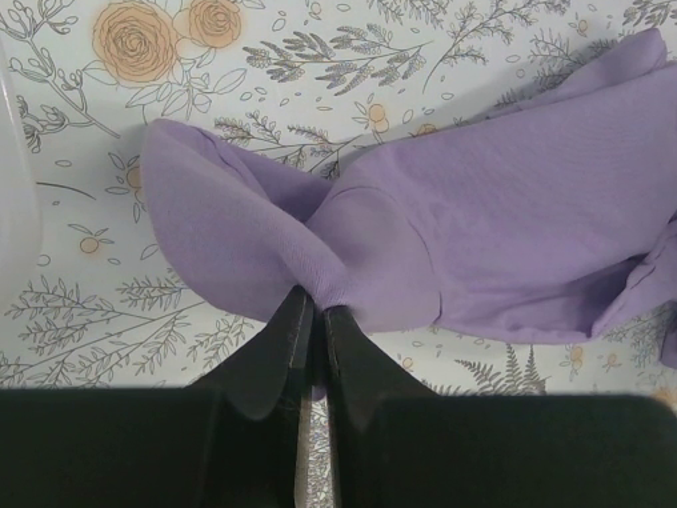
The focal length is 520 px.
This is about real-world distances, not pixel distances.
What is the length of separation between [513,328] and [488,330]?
1.8cm

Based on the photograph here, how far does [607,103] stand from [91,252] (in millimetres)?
307

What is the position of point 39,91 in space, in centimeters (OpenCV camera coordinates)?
(-14.0, -7.6, 23.4)

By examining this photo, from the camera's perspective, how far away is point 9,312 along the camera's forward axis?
0.817 feet

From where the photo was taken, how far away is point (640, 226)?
0.36 m

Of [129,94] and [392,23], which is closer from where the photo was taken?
[129,94]

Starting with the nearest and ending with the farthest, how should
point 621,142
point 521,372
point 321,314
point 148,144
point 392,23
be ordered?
1. point 321,314
2. point 148,144
3. point 392,23
4. point 621,142
5. point 521,372

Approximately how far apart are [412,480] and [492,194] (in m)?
0.30

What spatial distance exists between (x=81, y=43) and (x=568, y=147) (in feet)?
0.90

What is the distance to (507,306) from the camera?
341mm

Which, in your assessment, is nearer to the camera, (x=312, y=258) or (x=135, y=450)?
(x=135, y=450)

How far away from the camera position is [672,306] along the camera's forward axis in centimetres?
45.6

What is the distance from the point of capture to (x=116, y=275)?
0.872ft

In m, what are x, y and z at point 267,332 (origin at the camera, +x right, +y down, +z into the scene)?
(-0.014, 0.016, 0.106)

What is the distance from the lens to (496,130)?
1.000 ft

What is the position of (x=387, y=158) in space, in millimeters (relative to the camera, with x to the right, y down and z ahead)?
(27, -54, 294)

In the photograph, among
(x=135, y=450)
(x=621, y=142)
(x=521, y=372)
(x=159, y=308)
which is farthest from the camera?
(x=521, y=372)

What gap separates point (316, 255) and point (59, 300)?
6.61 inches

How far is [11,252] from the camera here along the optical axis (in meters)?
0.15

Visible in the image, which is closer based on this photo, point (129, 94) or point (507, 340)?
point (129, 94)

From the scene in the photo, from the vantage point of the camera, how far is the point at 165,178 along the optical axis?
0.21 meters

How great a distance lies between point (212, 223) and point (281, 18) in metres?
0.14

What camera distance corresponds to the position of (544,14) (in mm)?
341
